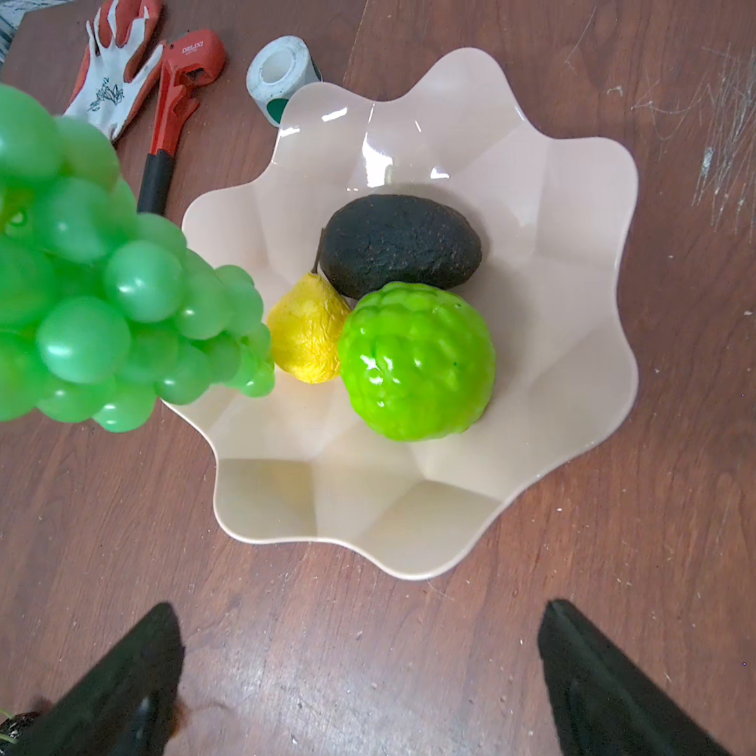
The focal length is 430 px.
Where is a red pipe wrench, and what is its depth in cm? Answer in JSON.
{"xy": [175, 86], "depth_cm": 38.7}
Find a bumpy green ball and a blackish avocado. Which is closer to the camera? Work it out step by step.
Bumpy green ball: pixel (417, 361), depth ≈ 18.6 cm
Blackish avocado: pixel (398, 243), depth ≈ 22.3 cm
Depths: 18.6 < 22.3
Closer to the camera: bumpy green ball
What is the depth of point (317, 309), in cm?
23.4
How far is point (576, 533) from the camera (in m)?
0.217
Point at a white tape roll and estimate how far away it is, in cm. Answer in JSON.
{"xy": [276, 70], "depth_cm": 33.3}
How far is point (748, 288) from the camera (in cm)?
21.4
